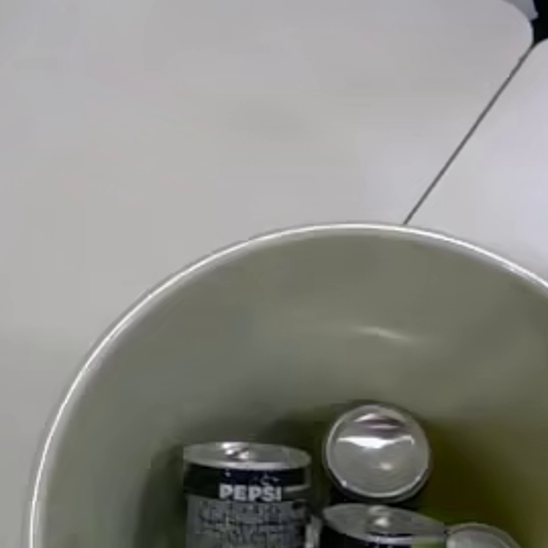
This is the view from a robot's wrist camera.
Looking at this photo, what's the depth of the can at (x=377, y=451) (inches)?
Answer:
around 14 in
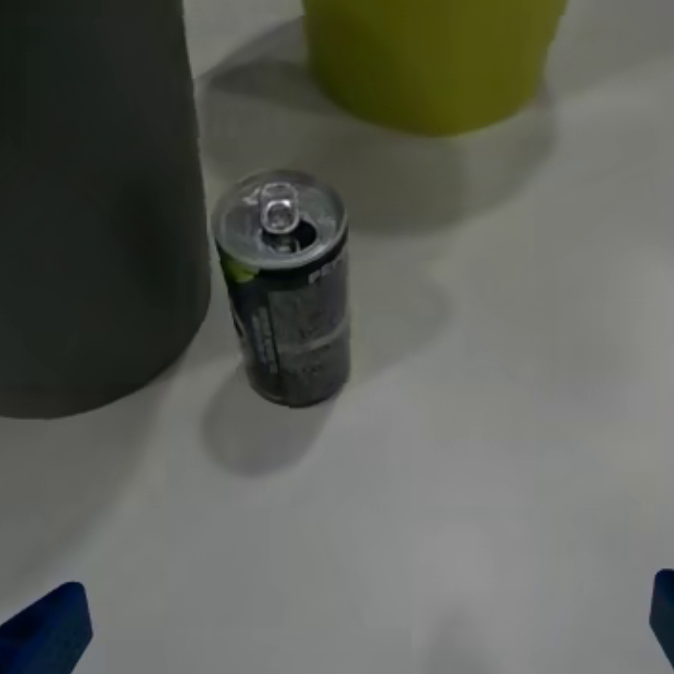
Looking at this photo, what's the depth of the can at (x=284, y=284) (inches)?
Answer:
around 11 in
